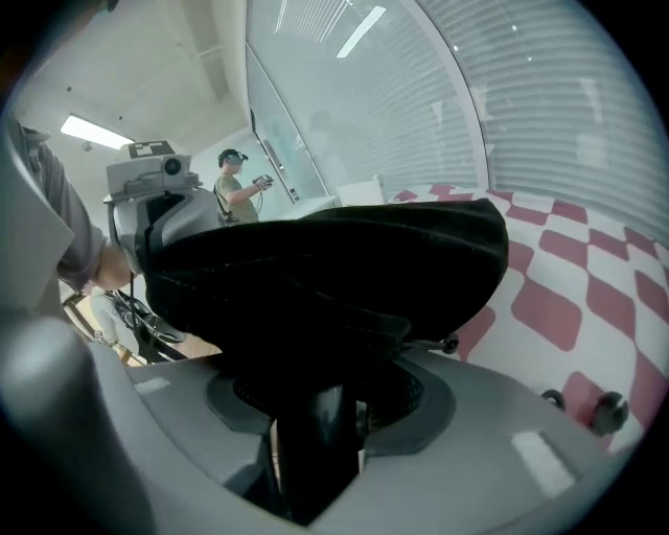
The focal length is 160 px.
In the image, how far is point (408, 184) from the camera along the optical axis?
529mm

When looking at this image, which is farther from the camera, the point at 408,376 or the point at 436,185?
the point at 436,185

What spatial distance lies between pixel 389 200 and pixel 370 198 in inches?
4.17

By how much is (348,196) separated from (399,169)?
0.308 m

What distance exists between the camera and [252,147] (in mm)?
2333

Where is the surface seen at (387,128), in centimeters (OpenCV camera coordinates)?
(18.9, -47.5, 43.2)

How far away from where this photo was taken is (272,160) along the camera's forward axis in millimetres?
2511

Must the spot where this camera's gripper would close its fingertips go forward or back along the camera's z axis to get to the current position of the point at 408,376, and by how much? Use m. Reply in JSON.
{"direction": "back", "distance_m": 0.053}

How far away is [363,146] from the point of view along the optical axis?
0.589 metres

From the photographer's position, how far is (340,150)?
2.448ft

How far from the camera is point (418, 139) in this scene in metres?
0.372

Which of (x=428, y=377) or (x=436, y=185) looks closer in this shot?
(x=428, y=377)

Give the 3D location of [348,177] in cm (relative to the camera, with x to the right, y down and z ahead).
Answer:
(9.2, -50.8, 84.4)

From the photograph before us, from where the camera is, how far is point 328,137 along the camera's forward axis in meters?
0.738

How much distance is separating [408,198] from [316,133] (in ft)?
2.536

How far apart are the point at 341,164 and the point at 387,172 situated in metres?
0.356

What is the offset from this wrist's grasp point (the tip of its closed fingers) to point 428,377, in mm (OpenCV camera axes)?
(43, -10, -59)

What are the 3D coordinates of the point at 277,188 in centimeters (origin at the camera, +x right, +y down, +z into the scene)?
(-101.3, -140.9, 266.8)

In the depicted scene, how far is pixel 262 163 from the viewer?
8.230 feet

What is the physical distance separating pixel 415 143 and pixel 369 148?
23.4 cm

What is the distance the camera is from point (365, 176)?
713 millimetres

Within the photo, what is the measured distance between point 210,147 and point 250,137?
0.780m

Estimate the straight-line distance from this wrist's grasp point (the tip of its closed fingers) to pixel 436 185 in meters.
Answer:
0.555
